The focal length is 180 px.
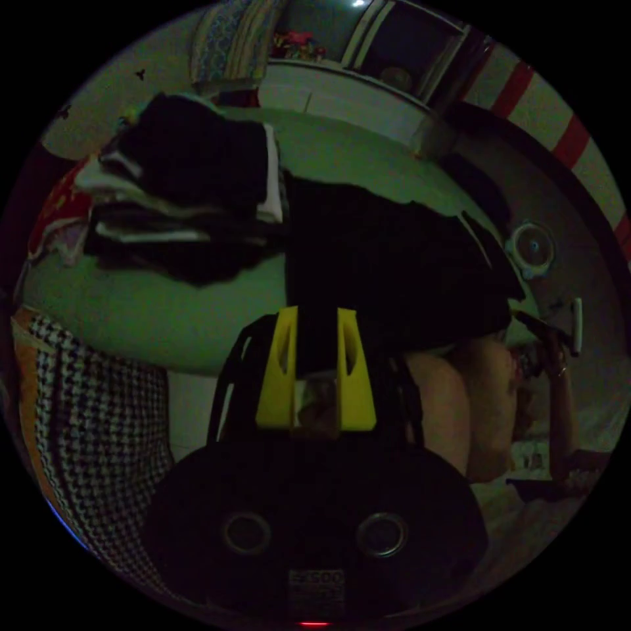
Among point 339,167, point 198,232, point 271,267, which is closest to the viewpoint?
point 198,232

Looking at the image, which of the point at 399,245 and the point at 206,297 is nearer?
the point at 206,297

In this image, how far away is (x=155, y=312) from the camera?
28.7 centimetres

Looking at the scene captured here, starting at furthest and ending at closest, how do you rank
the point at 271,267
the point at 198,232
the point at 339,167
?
the point at 339,167
the point at 271,267
the point at 198,232

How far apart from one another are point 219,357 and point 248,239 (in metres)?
0.25

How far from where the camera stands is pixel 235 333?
1.106 feet

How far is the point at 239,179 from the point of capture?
24.8 cm

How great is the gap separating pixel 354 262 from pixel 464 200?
142.6cm

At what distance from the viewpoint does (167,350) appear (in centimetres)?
31.1

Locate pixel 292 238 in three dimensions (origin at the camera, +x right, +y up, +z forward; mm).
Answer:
(-64, 189, 392)

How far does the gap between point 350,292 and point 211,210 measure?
317mm

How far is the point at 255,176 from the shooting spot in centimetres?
27.2

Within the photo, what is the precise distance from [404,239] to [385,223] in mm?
78

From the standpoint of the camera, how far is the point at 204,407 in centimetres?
77.5

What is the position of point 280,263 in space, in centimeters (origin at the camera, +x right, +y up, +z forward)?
(-8.7, 12.5, 38.4)

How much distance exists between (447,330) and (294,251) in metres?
0.44

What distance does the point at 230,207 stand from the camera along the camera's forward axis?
0.25 metres

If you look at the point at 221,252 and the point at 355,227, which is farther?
the point at 355,227

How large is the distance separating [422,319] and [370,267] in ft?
0.60

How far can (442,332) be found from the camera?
0.43 m

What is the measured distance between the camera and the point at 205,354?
34.0 centimetres

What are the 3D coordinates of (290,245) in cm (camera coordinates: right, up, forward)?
(-6.6, 16.9, 38.8)

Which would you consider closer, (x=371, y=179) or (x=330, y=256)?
(x=330, y=256)
